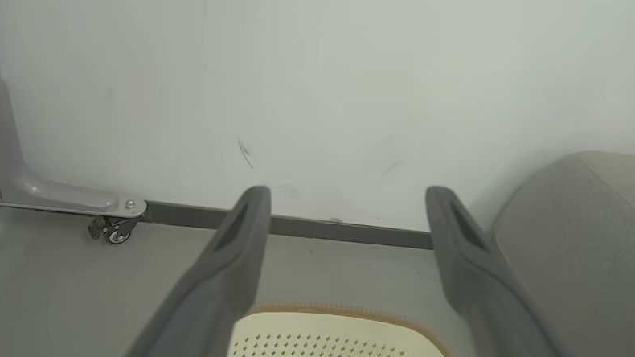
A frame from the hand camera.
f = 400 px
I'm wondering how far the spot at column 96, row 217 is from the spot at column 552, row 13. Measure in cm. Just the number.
73.8
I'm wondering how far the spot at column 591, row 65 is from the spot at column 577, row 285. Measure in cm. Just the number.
33.7
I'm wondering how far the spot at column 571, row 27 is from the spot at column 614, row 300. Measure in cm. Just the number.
38.1
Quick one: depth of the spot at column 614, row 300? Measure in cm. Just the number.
47.8
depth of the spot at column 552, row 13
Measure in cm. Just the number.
51.7
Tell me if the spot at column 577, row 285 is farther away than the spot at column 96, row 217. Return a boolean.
false
